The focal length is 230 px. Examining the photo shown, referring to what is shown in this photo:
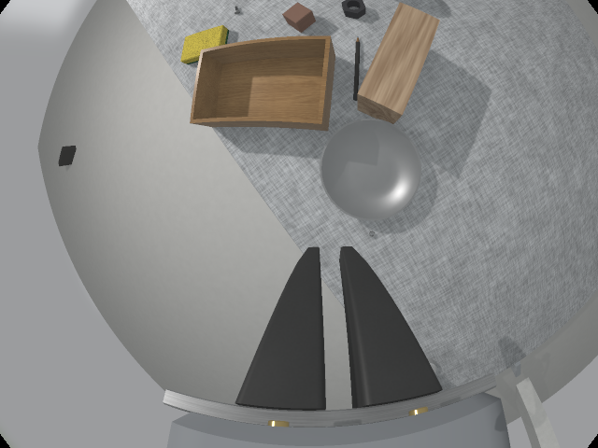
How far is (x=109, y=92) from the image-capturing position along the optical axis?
4.792 feet

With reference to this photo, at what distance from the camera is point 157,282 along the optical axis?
1834 mm

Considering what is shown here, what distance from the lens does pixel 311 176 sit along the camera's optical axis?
1.247 ft

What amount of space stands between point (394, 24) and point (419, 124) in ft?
0.55

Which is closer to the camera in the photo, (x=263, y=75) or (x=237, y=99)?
(x=263, y=75)

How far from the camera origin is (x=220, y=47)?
0.28 metres

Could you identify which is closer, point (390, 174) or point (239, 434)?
point (239, 434)

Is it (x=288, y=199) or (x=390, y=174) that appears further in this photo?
(x=288, y=199)

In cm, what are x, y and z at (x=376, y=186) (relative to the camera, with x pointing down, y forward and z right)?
(-6.2, 35.3, 12.6)

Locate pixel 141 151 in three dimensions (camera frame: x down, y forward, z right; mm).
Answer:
(-599, 1501, -1301)

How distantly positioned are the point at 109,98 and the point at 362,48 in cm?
252.8

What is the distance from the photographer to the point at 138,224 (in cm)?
170.7

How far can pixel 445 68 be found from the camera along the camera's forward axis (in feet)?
0.88

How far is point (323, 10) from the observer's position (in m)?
0.29

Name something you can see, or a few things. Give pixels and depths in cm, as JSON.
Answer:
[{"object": "block", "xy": [397, 64], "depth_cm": 22.0}, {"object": "sponge", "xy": [203, 42], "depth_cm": 32.9}, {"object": "nut", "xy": [353, 13], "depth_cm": 26.4}, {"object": "bin", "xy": [265, 83], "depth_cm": 35.1}, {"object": "cube", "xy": [299, 17], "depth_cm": 27.1}, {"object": "pencil", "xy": [356, 69], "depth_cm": 30.5}]

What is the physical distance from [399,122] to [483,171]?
0.578 ft

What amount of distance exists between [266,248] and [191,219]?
61.6 cm

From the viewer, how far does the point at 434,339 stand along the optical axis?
15.73 inches
